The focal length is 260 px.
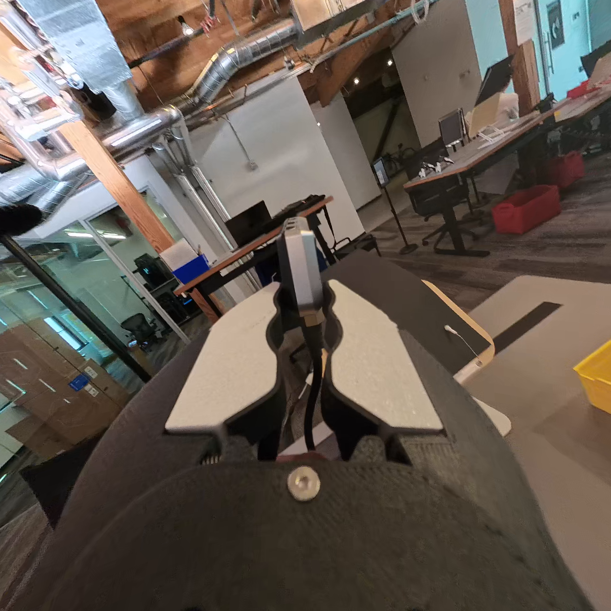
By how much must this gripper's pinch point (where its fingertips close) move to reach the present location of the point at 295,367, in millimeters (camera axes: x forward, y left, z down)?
(2314, 93, 604)

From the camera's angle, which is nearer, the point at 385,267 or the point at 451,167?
the point at 385,267

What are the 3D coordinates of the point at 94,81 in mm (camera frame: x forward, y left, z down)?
(1762, 1454, -1537)

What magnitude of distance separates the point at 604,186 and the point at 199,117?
15.483ft

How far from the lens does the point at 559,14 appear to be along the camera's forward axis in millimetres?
4235

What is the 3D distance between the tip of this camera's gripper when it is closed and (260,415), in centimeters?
8.5

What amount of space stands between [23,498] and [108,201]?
12.258 feet

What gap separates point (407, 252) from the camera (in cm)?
342.8

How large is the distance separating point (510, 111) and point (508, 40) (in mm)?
1586

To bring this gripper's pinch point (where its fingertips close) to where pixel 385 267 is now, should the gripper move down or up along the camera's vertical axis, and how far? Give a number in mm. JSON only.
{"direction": "up", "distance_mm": 92}

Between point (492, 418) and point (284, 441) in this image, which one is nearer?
point (492, 418)

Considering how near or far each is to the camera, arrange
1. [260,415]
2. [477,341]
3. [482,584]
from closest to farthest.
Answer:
[482,584] → [260,415] → [477,341]

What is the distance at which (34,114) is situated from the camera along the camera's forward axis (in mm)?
1908

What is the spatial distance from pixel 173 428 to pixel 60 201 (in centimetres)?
404.0

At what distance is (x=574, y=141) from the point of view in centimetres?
285.7

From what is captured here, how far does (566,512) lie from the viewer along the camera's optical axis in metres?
0.41

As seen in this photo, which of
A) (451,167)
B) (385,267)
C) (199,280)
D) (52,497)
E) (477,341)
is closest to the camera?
(477,341)

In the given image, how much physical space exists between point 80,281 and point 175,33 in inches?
153.10

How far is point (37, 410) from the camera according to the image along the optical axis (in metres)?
2.85

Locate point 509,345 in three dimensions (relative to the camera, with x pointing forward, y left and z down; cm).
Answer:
(71.3, -56.7, 11.2)

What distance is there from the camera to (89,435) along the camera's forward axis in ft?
10.17

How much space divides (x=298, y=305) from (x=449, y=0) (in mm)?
7896

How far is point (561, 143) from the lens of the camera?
115.08 inches

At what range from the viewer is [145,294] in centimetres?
370.7

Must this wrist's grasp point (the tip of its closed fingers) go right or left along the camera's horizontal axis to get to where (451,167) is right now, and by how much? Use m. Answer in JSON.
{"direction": "right", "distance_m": 1.267}

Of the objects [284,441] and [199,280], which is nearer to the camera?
[199,280]

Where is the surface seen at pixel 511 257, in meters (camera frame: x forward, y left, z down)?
(2.219, -1.781, -0.417)
